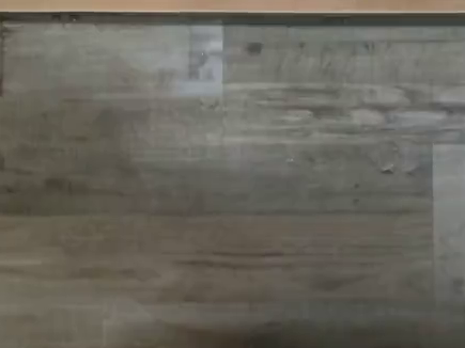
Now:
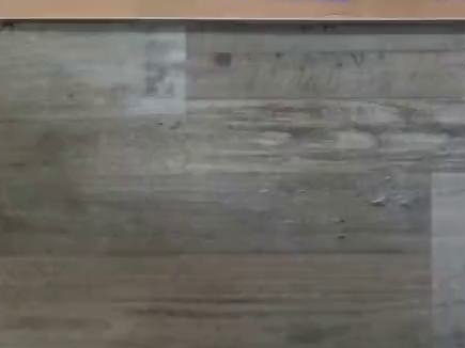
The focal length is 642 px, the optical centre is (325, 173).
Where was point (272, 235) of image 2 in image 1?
[296, 198]
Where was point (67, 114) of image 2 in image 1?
[122, 95]
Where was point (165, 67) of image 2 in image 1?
[205, 55]
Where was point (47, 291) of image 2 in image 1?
[104, 246]
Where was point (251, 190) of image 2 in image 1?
[279, 159]
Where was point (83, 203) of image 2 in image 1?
[136, 170]
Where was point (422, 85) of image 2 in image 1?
[425, 70]
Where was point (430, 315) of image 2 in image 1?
[432, 266]
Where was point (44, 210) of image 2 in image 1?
[102, 177]
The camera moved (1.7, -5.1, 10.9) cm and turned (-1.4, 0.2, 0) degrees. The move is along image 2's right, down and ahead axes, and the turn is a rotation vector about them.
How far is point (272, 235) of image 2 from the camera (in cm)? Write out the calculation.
Same point in image 1: (296, 198)
Lens distortion: small
With the camera's turn undone = (296, 198) rotated by (1.4, -0.2, 0) degrees = (294, 182)
Parallax in y = 182 - 235 = -53 px
Pixels from centre = 182 - 173 = 9 px
Depth = (focal length * move down - pixels from centre * move ahead) / parallax = (642 * (-5.1) - 9 * 10.9) / (-53) = (-3274.2 - 98.1) / (-53) = -3372.3 / (-53) = 63.6 cm
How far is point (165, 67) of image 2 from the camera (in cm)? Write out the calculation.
Same point in image 1: (205, 55)
Lens distortion: small
With the camera's turn undone = (205, 55) rotated by (1.4, -0.2, 0) degrees = (202, 39)
Parallax in x = 202 - 165 = 37 px
Pixels from centre = 202 - 325 = -123 px
Depth = (focal length * move right - pixels from centre * move ahead) / parallax = (642 * 1.7 - (-123) * 10.9) / 37 = (1091.4 - (-1340.7)) / 37 = 2432.1 / 37 = 65.7 cm
